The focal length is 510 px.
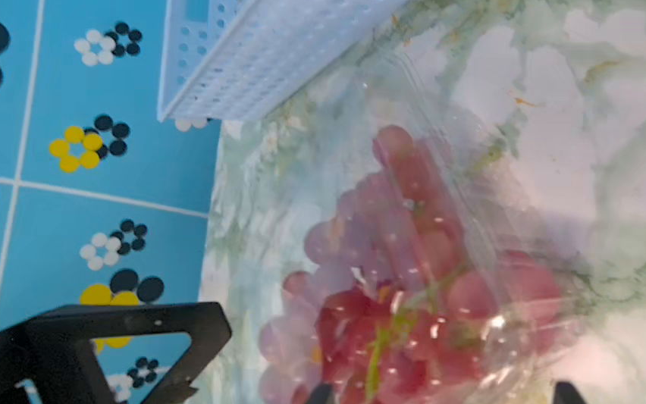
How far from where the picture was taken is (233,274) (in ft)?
1.650

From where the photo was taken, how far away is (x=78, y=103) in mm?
611

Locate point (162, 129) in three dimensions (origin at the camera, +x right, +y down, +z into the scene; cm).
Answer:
(-18.2, -8.6, 65.0)

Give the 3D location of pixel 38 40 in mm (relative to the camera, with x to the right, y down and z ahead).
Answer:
(-289, -163, 586)

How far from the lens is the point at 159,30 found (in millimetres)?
636

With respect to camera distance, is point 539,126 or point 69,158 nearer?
point 539,126

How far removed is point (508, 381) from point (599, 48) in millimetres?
126

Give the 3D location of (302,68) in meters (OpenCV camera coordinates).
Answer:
(-0.012, -0.090, 0.364)

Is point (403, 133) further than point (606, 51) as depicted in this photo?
Yes

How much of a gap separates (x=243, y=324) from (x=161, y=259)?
9.46 inches

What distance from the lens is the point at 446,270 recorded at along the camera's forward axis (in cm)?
19.6

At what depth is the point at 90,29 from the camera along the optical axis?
0.604m

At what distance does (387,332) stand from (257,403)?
0.247 meters

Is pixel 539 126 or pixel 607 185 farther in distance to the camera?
pixel 539 126

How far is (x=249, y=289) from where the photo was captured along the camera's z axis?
0.465 metres

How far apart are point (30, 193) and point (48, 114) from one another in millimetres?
78

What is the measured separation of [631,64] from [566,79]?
2.7 cm

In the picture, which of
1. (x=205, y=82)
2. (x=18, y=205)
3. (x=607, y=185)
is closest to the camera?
(x=607, y=185)

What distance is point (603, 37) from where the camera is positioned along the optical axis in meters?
0.168

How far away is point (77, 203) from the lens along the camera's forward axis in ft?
2.051

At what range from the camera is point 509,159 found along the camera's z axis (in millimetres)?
208

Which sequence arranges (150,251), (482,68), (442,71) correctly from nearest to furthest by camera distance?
(482,68) → (442,71) → (150,251)

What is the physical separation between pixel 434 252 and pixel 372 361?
0.049 m
